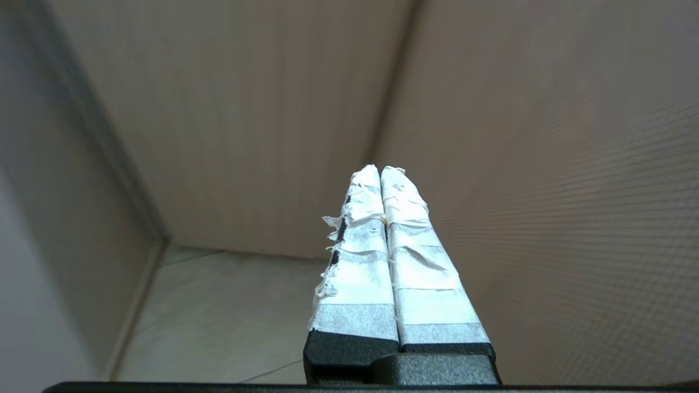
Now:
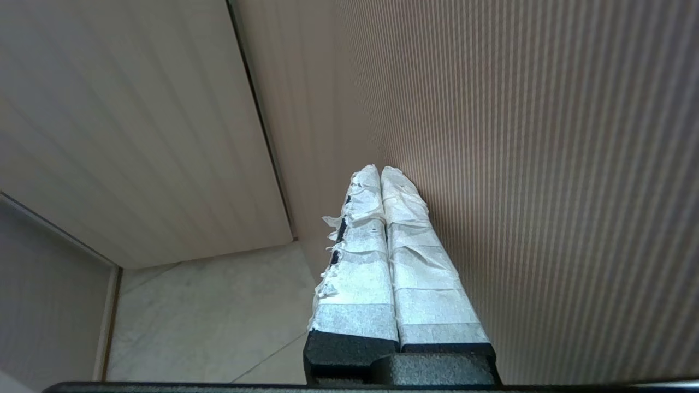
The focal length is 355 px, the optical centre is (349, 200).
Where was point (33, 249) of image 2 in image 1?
[114, 201]
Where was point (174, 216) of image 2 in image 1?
[245, 207]
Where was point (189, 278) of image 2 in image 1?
[226, 268]
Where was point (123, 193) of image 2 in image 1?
[217, 174]
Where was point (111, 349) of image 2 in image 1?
[138, 315]
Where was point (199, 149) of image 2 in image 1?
[304, 153]
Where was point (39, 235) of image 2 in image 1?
[122, 190]
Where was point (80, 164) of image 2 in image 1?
[198, 138]
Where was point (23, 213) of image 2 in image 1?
[118, 166]
